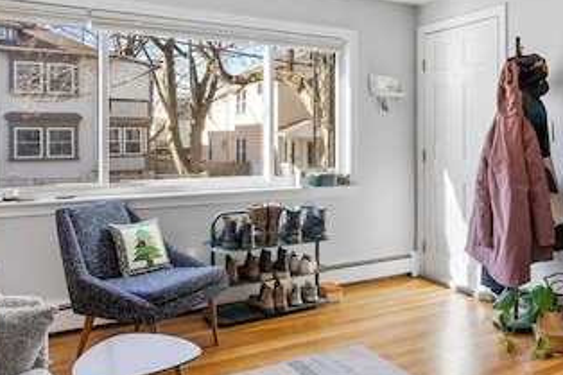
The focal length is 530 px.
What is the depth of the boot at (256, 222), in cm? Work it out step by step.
Edge pixels: (256, 204), (264, 245)
True size across the view ~ 27.6 cm
Apparent size = sqrt((264 - 256)**2 + (245 - 204)**2) = 42 px
Distance from the camera = focal length * true size / apparent size = 530 * 27.6 / 42 = 348.3 cm
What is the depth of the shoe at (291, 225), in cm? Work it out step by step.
Edge pixels: (293, 206), (290, 244)
True size across the view ~ 25.3 cm
Apparent size = sqrt((293 - 290)**2 + (244 - 206)**2) = 38 px
Distance from the camera = focal length * true size / apparent size = 530 * 25.3 / 38 = 352.9 cm
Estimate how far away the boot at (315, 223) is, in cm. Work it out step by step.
Edge pixels: (314, 204), (314, 241)
True size across the view ~ 25.6 cm
Apparent size = 241 - 204 = 37 px
Distance from the camera = focal length * true size / apparent size = 530 * 25.6 / 37 = 366.7 cm
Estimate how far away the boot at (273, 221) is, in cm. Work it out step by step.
Edge pixels: (275, 203), (269, 245)
True size across the view ~ 27.7 cm
Apparent size = sqrt((275 - 269)**2 + (245 - 203)**2) = 42 px
Distance from the camera = focal length * true size / apparent size = 530 * 27.7 / 42 = 349.5 cm
